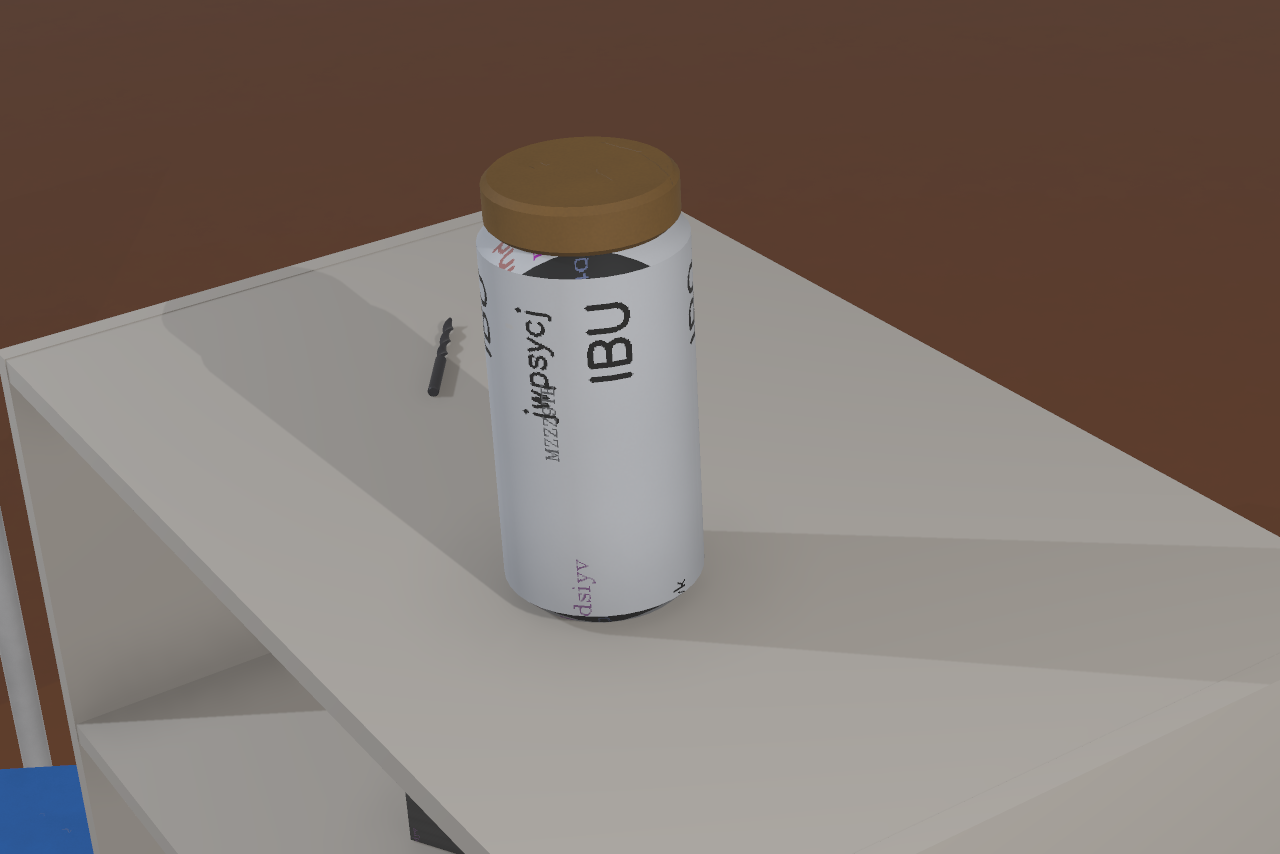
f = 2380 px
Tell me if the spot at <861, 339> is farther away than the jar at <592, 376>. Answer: yes
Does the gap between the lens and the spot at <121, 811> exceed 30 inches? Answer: yes
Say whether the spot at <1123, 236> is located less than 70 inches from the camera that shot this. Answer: no
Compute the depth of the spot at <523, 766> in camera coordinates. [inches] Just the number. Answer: 26.1
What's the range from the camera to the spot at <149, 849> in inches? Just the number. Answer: 40.8
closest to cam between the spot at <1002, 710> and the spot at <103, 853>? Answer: spot at <1002, 710>
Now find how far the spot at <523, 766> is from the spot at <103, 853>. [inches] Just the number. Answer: 16.5
